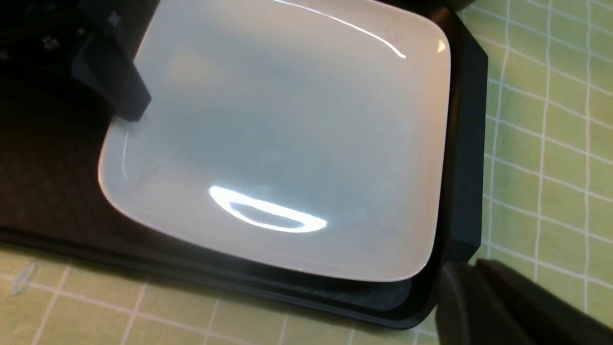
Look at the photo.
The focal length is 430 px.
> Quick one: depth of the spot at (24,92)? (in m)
The distance between the lens and the spot at (24,92) is 0.306 m.
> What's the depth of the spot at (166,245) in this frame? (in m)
The spot at (166,245) has a depth from the camera of 0.294 m.
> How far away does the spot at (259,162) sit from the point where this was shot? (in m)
The camera's distance to the spot at (259,162) comes out to 0.329 m.
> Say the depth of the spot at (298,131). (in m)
The range from the camera to the spot at (298,131) is 0.345 m.
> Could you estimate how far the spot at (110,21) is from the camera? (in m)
The spot at (110,21) sits 0.234 m from the camera.
